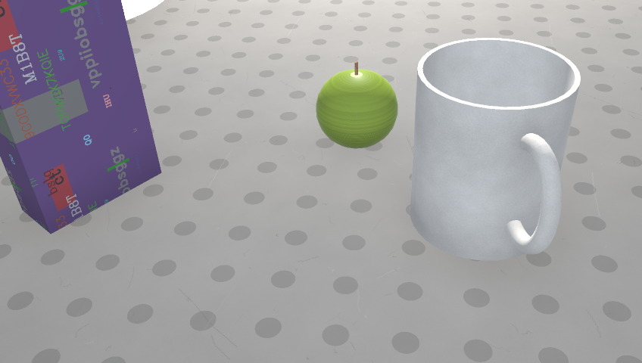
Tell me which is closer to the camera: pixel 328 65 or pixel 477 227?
pixel 477 227

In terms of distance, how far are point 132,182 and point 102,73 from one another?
0.087m

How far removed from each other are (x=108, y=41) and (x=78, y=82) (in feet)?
0.105

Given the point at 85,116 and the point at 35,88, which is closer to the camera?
the point at 35,88

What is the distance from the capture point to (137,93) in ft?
1.425

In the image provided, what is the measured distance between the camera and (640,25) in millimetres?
658

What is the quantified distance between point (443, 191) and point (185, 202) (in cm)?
18.4

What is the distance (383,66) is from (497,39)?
220mm

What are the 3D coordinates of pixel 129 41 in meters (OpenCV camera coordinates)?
(-0.125, -0.092, 0.414)

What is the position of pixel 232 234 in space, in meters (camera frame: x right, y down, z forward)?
(-0.058, 0.035, 0.418)

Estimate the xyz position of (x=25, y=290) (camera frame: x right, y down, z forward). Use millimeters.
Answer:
(-179, 66, 385)

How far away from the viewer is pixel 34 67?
0.373 meters

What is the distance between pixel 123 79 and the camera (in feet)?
1.384

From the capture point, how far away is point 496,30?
2.174 ft

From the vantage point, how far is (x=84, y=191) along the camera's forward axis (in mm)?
432

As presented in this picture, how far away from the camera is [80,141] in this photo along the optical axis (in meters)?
0.415

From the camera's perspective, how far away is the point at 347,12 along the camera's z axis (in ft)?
2.363

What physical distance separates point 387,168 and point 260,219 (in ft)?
0.346

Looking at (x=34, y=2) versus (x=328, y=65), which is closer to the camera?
(x=34, y=2)

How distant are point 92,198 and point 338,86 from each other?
0.191 metres

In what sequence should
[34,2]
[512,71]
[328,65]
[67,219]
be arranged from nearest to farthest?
[34,2], [512,71], [67,219], [328,65]

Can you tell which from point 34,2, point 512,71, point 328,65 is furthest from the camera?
point 328,65

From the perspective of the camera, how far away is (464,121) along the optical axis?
0.338 m
